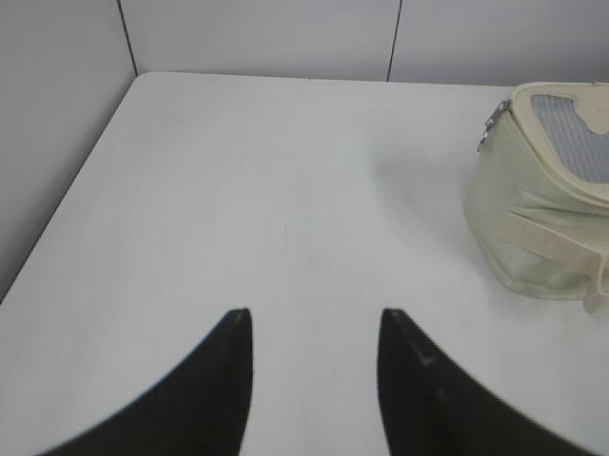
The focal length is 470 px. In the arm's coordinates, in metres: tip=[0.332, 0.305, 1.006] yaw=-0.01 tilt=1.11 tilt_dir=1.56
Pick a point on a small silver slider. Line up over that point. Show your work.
Small silver slider: at (492, 123)
Going straight down, the gripper lands: below the image
Error right in the image ≈ 0.172 m
Error up in the image ≈ 0.305 m
Image right, in the arm's axes = (cos(yaw), sin(yaw)) = (cos(-0.01), sin(-0.01)) = (1.000, -0.010)
Image up, in the arm's axes = (-sin(yaw), cos(yaw)) = (0.010, 1.000)
Move = error right × image right + error up × image up = 0.172 × (1.000, -0.010) + 0.305 × (0.010, 1.000) = (0.175, 0.303) m
New position = tip + move = (0.332, 0.305) + (0.175, 0.303) = (0.507, 0.608) m
Length of the move = √(0.175² + 0.303²) = 0.350 m
Lined up before the move (within 0.02 m)? 0.350 ≥ 0.02, so no
